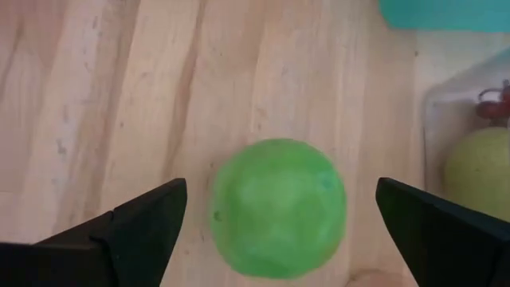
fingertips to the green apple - 1.3 centimetres
